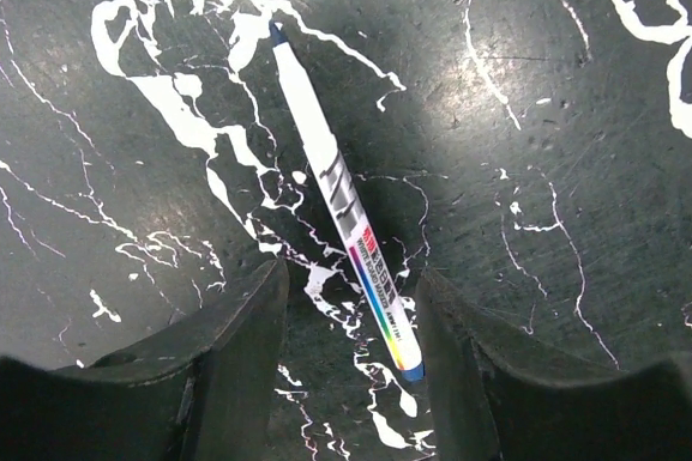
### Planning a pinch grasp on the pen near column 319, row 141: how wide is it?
1.0 centimeters

